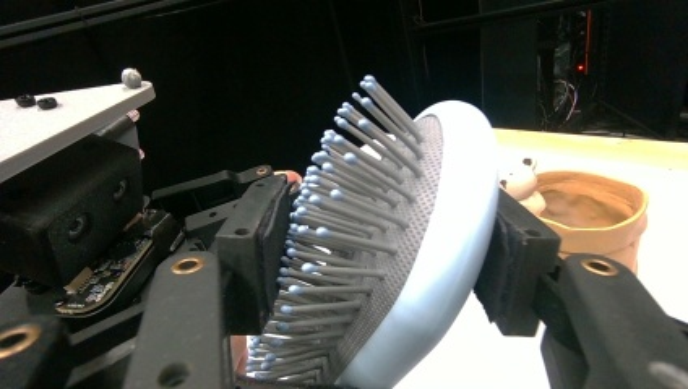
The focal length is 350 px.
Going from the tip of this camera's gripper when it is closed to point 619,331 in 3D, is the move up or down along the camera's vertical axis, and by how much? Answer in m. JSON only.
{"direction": "down", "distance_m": 0.017}

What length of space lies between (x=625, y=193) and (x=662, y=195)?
0.462 feet

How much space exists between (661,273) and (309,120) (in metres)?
1.143

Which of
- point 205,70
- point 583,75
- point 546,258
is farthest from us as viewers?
point 583,75

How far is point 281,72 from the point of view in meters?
1.173

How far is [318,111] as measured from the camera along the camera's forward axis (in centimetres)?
130.1

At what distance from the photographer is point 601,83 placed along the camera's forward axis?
159.0 cm

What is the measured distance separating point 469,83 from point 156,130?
110.1cm

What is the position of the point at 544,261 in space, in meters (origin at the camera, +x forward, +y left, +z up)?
(0.070, -0.041, -0.013)

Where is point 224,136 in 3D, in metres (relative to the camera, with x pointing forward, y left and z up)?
(1.108, 0.364, 0.184)

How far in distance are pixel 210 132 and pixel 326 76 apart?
0.474 metres

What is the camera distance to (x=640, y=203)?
0.670ft

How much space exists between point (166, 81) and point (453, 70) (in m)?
1.013

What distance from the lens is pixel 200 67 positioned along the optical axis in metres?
1.010

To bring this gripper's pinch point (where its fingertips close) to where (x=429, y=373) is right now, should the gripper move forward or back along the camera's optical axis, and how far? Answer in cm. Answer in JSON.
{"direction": "forward", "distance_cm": 12.1}

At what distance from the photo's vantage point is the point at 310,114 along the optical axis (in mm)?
1283

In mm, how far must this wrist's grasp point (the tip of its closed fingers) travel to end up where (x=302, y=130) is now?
1203

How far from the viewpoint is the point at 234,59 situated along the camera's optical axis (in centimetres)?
106.4

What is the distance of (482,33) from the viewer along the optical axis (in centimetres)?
121.8

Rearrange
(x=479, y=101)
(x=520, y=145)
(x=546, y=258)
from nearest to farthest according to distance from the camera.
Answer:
(x=546, y=258) → (x=520, y=145) → (x=479, y=101)

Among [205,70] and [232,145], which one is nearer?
[205,70]

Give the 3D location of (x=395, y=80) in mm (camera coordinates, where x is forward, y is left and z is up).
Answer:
(1462, -231, 481)

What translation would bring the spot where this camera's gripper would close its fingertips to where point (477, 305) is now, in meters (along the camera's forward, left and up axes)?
(0.156, -0.096, -0.081)

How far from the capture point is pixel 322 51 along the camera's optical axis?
1.246 meters

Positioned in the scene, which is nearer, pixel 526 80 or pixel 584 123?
pixel 526 80

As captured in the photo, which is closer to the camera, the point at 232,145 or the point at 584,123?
the point at 232,145

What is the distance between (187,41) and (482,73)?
998 millimetres
